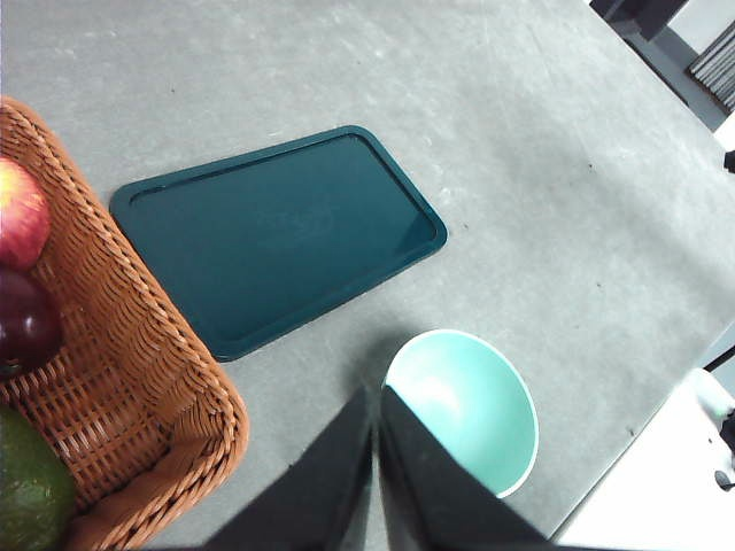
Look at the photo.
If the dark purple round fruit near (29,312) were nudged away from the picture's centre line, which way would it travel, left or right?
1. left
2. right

1. left

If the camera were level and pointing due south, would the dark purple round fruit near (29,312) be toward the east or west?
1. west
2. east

2. east

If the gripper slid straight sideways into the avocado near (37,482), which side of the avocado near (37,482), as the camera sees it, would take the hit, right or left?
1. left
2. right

2. right

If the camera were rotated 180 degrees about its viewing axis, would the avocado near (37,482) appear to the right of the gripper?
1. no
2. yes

2. yes

